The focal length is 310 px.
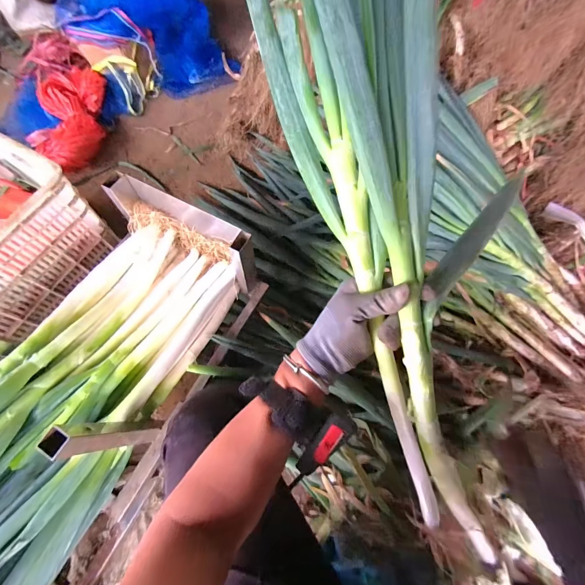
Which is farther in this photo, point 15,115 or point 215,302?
point 15,115

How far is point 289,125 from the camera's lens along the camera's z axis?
289 mm

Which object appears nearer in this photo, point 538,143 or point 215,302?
point 215,302

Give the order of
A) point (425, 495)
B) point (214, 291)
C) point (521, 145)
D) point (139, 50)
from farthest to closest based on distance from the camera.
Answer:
point (139, 50) → point (521, 145) → point (214, 291) → point (425, 495)

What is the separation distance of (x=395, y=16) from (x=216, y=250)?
442 mm

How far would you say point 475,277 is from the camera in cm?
74.4

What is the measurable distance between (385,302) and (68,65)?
1407 mm

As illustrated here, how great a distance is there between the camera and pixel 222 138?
38.77 inches

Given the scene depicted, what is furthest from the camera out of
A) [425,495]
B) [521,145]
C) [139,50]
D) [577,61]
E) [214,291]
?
[139,50]

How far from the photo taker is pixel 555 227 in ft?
2.514

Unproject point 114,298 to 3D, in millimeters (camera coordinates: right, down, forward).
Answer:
(-335, 12, 580)

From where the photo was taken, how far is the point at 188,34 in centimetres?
101.1

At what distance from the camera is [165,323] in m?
0.566

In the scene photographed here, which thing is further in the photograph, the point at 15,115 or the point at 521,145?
the point at 15,115

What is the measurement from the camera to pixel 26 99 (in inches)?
41.55

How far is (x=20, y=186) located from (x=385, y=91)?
934mm

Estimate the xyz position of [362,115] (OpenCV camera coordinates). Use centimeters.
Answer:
(5.4, -13.8, 24.0)

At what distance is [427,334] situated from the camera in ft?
0.983

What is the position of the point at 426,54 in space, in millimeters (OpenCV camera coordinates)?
(109, -193, 250)

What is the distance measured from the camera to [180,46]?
1.021 metres

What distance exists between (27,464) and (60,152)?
35.73 inches

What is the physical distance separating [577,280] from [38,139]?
1554mm

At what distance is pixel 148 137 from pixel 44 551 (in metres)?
1.069
